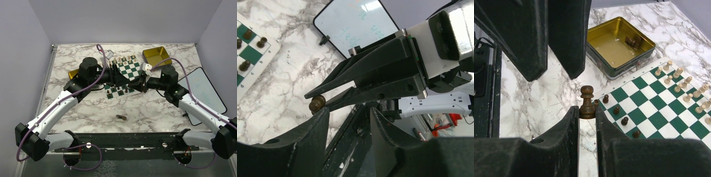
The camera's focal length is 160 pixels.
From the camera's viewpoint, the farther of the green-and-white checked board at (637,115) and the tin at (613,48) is the tin.
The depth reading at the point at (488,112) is 397 millimetres.
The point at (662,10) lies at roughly 670 millimetres from the camera.
